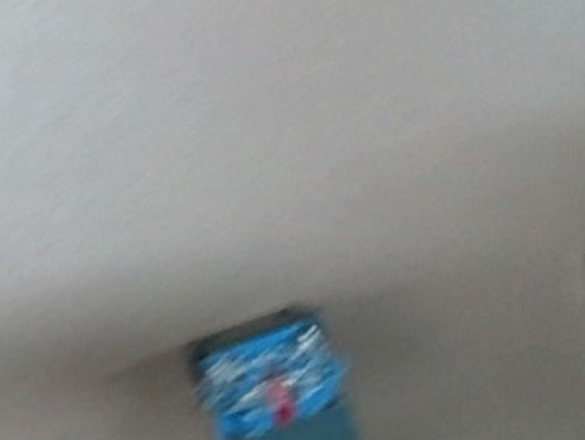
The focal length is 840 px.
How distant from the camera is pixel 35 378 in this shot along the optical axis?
0.733 feet

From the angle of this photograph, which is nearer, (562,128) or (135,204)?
(135,204)

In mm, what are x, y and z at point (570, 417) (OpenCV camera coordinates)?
(83, 60, 268)

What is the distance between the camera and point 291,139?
243 mm

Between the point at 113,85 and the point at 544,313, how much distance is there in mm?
145

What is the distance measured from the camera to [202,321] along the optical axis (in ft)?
0.78

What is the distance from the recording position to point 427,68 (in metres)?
0.25

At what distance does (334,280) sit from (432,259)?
0.03 m

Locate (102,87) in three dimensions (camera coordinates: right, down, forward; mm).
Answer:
(-52, -37, 227)

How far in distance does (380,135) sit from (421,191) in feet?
0.07

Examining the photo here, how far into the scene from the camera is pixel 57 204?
224mm

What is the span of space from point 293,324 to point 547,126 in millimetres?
102

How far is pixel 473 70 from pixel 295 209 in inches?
2.68

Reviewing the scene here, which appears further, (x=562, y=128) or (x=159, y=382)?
(x=562, y=128)

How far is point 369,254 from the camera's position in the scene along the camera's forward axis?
0.819 ft

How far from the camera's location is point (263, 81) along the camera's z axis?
0.24 meters

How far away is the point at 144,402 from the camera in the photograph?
232mm

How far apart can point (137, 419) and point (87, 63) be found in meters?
0.10

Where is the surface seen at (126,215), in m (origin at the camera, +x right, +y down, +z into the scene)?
(-0.046, -0.001, 0.230)

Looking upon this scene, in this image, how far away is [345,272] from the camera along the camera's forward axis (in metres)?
0.25

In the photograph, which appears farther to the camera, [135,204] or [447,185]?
[447,185]
